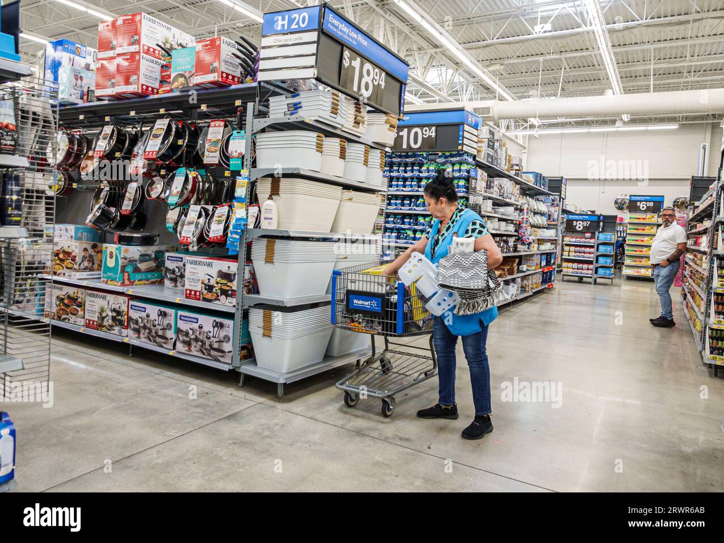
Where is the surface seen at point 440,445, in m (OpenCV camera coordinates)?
(0.47, 1.04, 2.97)

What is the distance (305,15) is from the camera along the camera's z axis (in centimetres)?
356

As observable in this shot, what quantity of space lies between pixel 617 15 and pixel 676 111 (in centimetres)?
321

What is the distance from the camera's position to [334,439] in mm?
2964

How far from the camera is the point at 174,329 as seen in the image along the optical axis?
4159 mm

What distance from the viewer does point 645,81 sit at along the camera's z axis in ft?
56.4

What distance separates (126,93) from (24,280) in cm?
273

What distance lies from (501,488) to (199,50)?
382cm

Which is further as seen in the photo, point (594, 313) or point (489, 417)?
point (594, 313)

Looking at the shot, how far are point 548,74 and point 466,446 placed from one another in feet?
54.9

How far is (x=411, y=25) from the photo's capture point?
12.7m

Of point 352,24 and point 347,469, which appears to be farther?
point 352,24

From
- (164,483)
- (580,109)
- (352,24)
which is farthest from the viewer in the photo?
(580,109)

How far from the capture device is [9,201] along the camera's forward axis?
2.03m

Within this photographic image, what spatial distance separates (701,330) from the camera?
5.72 meters

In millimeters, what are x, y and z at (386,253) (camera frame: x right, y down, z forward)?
(310, -226, 6323)

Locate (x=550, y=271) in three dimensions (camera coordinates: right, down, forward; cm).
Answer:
(466, -1, 1231)

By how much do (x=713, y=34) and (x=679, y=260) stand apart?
8631 millimetres

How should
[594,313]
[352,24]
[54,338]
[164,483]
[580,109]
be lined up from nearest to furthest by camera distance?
[164,483] < [352,24] < [54,338] < [594,313] < [580,109]

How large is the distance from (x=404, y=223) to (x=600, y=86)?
1428cm

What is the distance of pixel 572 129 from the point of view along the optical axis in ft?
69.8

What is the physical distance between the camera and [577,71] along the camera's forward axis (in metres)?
15.9
